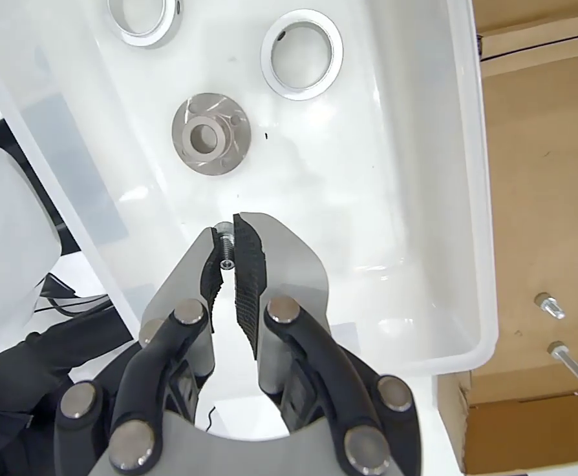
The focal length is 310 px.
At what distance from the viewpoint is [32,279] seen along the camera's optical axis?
0.914 feet

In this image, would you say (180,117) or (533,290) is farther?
(533,290)

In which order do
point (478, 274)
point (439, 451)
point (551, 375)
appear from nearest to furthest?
point (478, 274), point (551, 375), point (439, 451)

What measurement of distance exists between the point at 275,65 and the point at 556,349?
0.330m

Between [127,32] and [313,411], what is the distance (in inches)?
8.94

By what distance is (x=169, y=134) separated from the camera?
221 millimetres

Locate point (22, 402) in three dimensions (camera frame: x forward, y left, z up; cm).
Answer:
(74.1, 71.9, -44.8)

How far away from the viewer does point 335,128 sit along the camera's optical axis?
0.215m

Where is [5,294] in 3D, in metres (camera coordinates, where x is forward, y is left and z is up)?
(0.247, 0.255, -0.051)

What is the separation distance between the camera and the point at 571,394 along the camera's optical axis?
0.997 feet

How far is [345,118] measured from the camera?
212 mm

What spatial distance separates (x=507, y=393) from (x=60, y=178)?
407mm

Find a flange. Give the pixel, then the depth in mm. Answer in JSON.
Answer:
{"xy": [210, 134], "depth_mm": 200}

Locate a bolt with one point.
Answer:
(224, 246)

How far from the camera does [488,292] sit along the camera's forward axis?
0.154 meters

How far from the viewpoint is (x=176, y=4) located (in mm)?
177

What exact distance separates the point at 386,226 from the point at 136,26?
0.221 metres

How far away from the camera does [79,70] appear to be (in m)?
0.196

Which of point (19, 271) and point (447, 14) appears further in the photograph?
point (19, 271)
